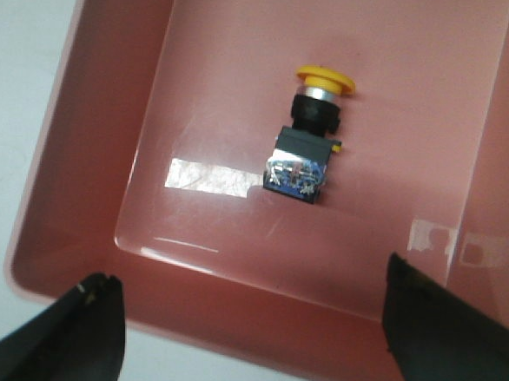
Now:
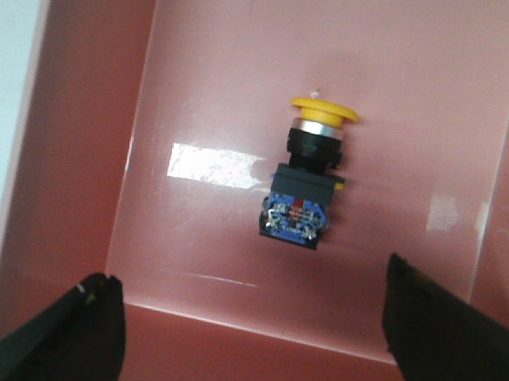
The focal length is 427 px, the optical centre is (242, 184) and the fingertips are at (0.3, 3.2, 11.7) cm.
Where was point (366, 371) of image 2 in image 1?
[358, 326]
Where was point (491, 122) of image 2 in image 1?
[474, 104]
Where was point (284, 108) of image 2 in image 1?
[290, 80]
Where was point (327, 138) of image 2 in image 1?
[328, 103]
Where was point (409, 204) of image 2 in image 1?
[398, 172]
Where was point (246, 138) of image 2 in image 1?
[254, 105]
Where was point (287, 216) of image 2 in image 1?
[288, 172]
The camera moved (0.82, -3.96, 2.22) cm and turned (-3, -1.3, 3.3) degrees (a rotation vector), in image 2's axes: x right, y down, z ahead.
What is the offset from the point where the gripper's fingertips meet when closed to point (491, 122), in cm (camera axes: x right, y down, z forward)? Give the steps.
In image 1: (474, 104)
Lens distortion: small
With the camera's turn undone = (474, 104) rotated by (3, 1.3, -3.3) degrees = (484, 66)
Disparity in y = 66 - 122 = -56 px
Pixels from centre = 66 - 184 = -118 px
Depth = (focal length · move down - pixels from centre · move ahead) / disparity = (427 · (-3.96) - (-118) · 2.22) / (-56) = (-1690.92 - (-261.96)) / (-56) = -1428.96 / (-56) = 25.5 cm
Right of the camera ≈ 14.7 cm
Down from the camera ≈ -3.6 cm
From the fingertips = (right, down, depth) - fingertips = (14.7, -3.6, 25.5) - (0.3, 3.2, 11.7) = (14.4, -6.8, 13.8) cm
Between the fingers? no
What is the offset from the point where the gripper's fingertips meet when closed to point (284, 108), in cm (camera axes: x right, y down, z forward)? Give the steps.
In image 1: (290, 80)
Lens distortion: small
With the camera's turn undone = (290, 80) rotated by (3, 1.3, -3.3) degrees = (294, 53)
Disparity in y = 53 - 108 = -55 px
Pixels from centre = 53 - 184 = -131 px
Depth = (focal length · move down - pixels from centre · move ahead) / disparity = (427 · (-3.96) - (-131) · 2.22) / (-55) = (-1690.92 - (-290.82)) / (-55) = -1400.1 / (-55) = 25.5 cm
Right of the camera = (x - centre x) · depth / focal length = (284 - 242) · 25.5 / 427 = 2.5 cm
Down from the camera = (y - centre y) · depth / focal length = (108 - 184) · 25.5 / 427 = -4.5 cm
From the fingertips = (right, down, depth) - fingertips = (2.5, -4.5, 25.5) - (0.3, 3.2, 11.7) = (2.2, -7.7, 13.8) cm
Between the fingers? no
